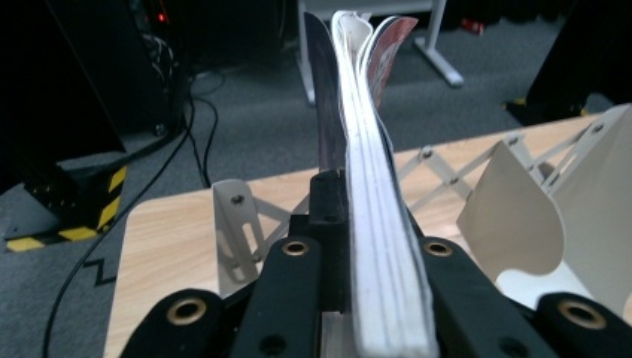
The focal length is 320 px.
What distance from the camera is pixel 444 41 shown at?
201.9 cm

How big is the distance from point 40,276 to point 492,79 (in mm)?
2130

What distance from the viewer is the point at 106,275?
3.343 ft

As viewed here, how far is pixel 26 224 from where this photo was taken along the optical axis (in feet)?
3.698

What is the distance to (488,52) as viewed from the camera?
1.920m

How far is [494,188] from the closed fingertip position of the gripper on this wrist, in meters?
0.231

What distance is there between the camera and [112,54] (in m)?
1.178

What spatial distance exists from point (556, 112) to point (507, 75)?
1.711 ft

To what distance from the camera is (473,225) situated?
33.6cm

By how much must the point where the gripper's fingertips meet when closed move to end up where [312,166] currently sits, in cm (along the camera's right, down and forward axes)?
(-2.7, -6.1, 120.2)

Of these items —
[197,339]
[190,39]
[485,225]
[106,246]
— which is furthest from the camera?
[190,39]

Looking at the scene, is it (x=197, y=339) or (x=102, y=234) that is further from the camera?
(x=102, y=234)

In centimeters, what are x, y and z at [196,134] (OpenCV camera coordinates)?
(-54.3, -20.1, 145.7)

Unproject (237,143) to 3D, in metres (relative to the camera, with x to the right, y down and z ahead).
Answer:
(-0.343, -0.155, 1.413)

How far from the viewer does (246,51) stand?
175.4cm

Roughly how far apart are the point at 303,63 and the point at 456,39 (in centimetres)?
105.3

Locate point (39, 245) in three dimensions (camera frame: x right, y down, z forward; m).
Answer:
(-0.947, 0.225, 1.097)

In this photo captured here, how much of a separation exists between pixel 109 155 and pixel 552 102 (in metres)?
1.871

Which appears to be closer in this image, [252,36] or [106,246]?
[106,246]

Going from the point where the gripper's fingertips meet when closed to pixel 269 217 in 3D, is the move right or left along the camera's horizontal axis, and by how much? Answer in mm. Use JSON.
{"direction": "left", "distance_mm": 48}

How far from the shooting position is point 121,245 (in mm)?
1088

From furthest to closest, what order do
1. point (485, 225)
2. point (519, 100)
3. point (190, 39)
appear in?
point (190, 39)
point (519, 100)
point (485, 225)

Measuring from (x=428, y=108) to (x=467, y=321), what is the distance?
5.430 feet

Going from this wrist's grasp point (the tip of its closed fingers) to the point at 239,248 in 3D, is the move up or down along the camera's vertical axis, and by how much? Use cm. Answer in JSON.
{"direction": "down", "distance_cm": 5.1}

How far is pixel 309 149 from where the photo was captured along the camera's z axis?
4.531ft

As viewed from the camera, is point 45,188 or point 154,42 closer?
point 45,188

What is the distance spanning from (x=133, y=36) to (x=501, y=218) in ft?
4.291
